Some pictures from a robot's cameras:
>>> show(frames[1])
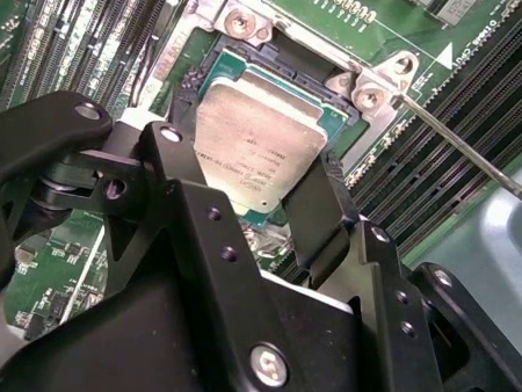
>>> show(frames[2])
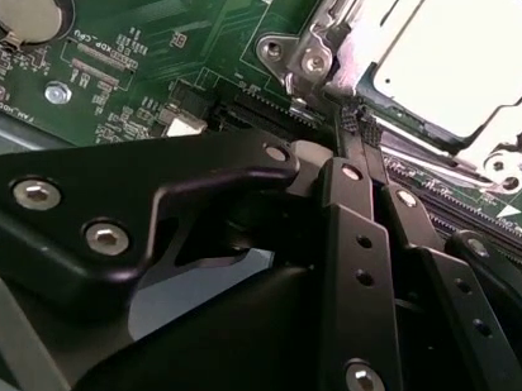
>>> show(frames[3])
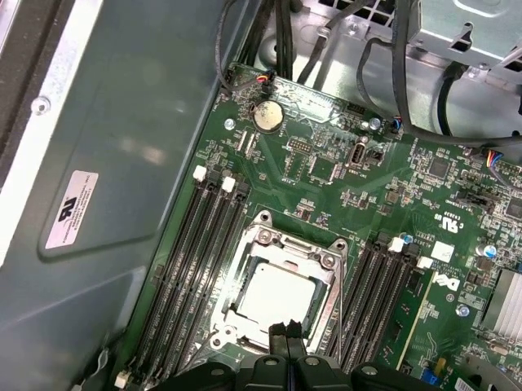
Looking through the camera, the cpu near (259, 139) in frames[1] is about 14.6 centimetres away.
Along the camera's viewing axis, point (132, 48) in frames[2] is 15.3 centimetres out.
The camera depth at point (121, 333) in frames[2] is 7.5 centimetres.
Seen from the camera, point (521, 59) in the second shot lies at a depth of 13.6 centimetres.
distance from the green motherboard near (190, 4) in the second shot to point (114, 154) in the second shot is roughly 7.1 centimetres
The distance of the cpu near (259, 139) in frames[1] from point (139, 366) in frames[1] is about 9.3 centimetres.
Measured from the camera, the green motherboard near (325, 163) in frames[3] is 22.5 centimetres away.
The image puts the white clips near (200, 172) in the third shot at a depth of 21.1 centimetres.
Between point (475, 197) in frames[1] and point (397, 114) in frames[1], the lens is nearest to point (397, 114) in frames[1].
